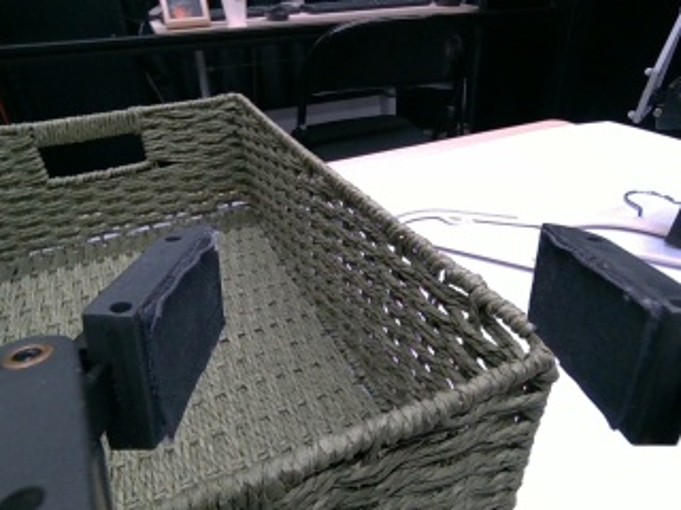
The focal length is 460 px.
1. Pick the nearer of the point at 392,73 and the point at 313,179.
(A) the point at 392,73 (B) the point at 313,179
B
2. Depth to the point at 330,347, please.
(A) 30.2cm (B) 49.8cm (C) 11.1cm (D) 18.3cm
A
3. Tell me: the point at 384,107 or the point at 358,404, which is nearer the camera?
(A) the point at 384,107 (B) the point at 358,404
B
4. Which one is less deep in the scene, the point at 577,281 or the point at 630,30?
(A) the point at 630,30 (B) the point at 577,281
B
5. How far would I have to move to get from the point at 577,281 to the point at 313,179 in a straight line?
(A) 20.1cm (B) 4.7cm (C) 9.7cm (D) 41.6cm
A
